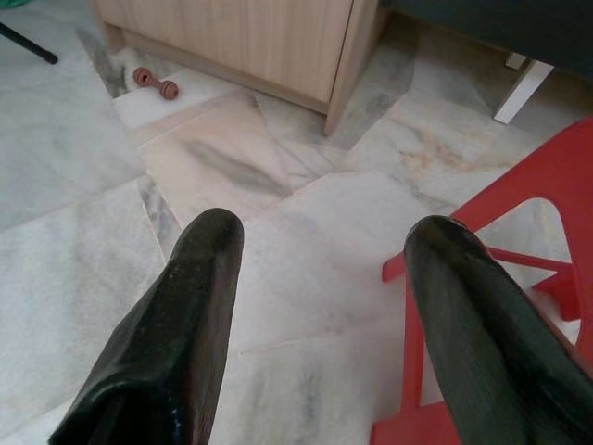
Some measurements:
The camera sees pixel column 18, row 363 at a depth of 56.6 centimeters.
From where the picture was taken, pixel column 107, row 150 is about 76.9 centimeters away.
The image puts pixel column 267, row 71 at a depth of 77.3 centimeters.
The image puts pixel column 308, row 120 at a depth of 87.2 centimeters.
